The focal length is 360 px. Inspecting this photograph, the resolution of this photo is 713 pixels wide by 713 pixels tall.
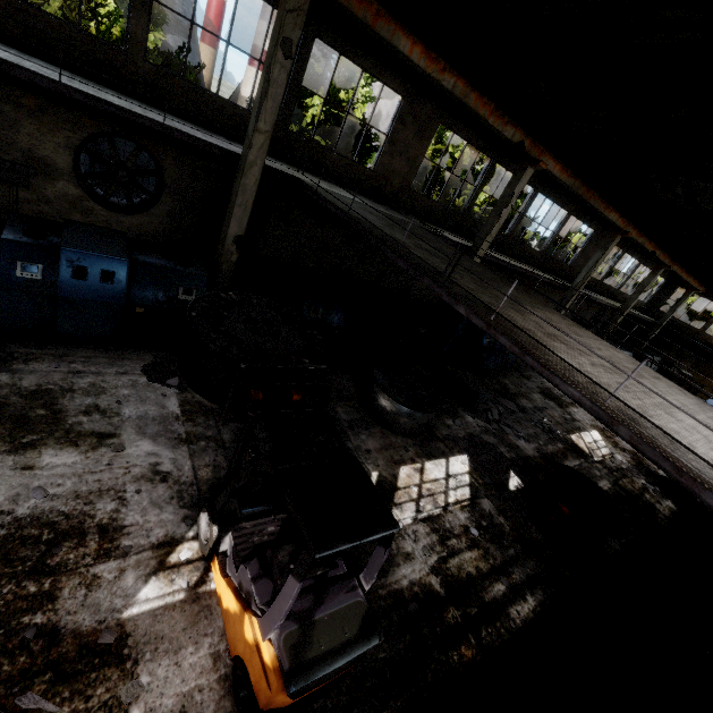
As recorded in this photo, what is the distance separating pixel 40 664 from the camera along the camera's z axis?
353cm

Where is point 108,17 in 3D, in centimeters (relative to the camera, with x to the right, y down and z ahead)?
(-858, -1171, 1243)

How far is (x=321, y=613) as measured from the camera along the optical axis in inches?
149

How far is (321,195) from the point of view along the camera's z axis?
9.35 metres

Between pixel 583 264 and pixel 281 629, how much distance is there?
29.5 meters

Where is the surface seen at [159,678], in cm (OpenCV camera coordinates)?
(-206, 336, 380)

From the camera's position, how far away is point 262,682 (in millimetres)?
3399

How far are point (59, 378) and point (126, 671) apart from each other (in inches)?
189

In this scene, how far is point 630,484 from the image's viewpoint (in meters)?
12.3

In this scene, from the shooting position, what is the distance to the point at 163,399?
6.92 meters

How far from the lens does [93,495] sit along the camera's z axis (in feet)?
16.4

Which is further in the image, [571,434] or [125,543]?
[571,434]

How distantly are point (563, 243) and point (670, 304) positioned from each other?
1168 centimetres

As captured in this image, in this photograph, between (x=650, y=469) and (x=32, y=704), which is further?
(x=650, y=469)

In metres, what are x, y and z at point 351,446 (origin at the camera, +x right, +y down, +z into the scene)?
(-0.10, 1.99, 8.06)

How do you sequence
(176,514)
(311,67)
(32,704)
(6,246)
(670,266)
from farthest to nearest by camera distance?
1. (670,266)
2. (311,67)
3. (6,246)
4. (176,514)
5. (32,704)

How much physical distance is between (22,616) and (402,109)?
15.8 metres

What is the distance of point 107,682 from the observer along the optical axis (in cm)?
362

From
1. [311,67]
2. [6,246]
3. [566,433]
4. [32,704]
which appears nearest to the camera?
[32,704]

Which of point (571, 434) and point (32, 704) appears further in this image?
point (571, 434)

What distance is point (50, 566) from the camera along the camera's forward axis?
4175 mm

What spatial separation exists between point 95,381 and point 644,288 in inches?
1282

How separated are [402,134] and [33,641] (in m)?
15.9
